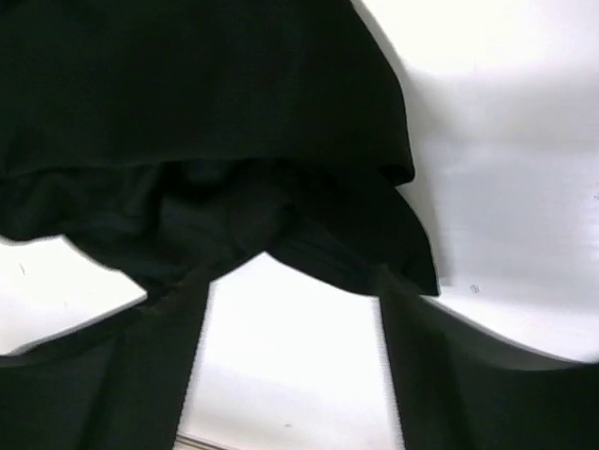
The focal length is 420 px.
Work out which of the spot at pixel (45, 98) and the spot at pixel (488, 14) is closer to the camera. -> the spot at pixel (488, 14)
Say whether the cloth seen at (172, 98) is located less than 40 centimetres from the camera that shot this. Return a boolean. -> true
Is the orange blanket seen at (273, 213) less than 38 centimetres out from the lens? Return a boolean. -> not found
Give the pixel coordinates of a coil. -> not in frame
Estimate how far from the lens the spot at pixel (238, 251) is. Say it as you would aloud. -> twenty-two centimetres
